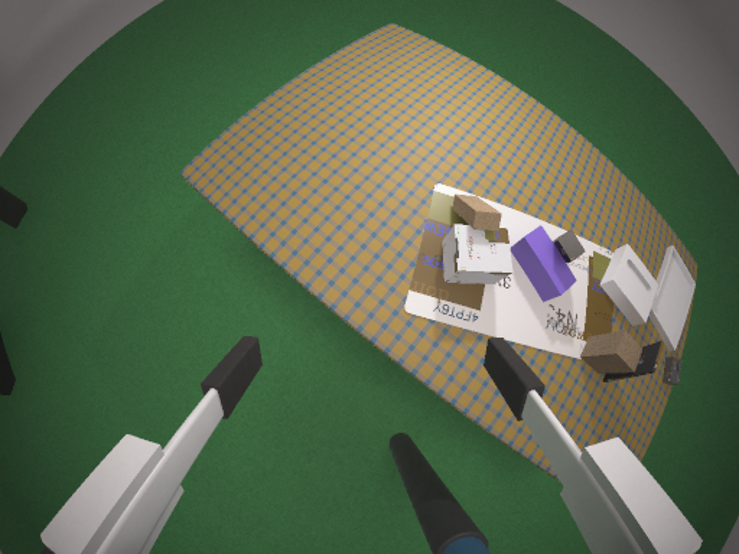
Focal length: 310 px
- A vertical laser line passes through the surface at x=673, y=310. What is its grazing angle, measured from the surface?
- 89 degrees
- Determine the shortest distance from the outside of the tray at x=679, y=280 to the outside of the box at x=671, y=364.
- 0.7 in
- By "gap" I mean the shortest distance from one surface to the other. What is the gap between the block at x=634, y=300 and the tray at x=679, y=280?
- 0.8 in
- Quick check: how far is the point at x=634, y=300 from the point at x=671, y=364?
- 8.4 in
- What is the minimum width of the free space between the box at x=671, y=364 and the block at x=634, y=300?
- 6.0 in
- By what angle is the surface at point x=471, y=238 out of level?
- 0 degrees
